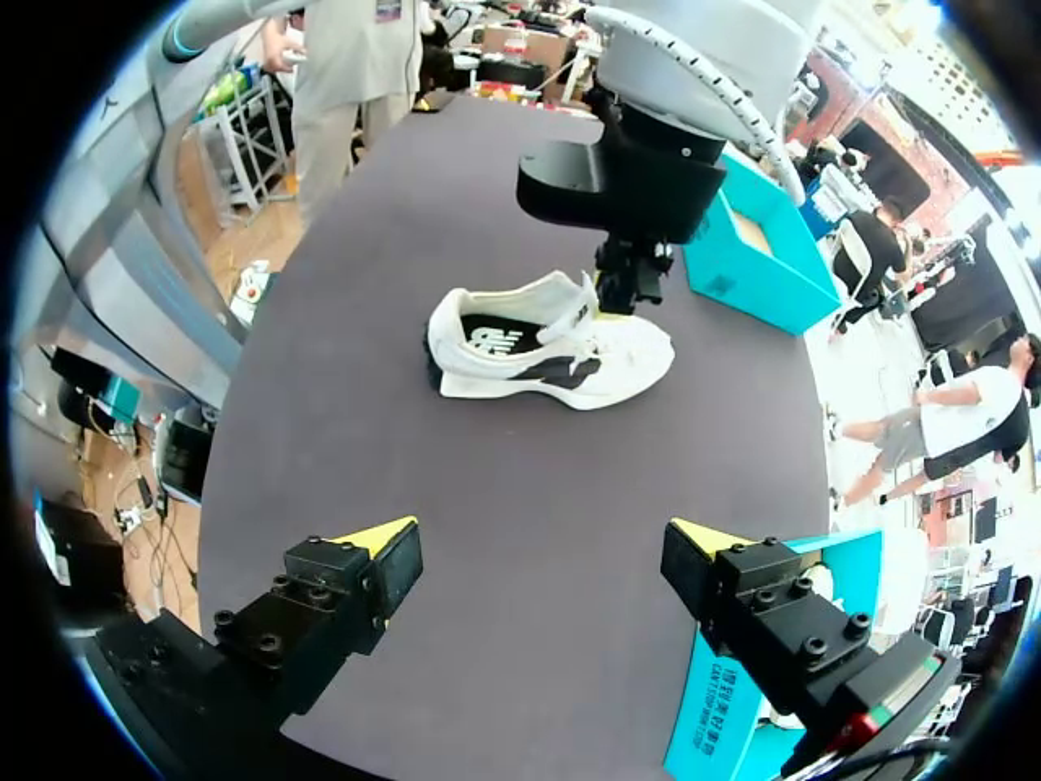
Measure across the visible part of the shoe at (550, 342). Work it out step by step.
Physical size: about 13.0 cm
Edge pixels: (546, 393), (557, 271)
Size in the image = sqrt((557 - 546)^2 + (393 - 271)^2) = 122 px
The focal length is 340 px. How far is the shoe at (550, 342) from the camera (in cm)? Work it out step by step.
Distance from the camera = focal length * physical size / size in the image = 340 * 13.0 / 122 = 36.2 cm
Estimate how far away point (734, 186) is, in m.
0.61
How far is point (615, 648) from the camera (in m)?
0.32
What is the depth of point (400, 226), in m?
0.44
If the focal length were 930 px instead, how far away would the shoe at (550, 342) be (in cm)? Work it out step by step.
Distance from the camera = focal length * physical size / size in the image = 930 * 13.0 / 122 = 99.1 cm
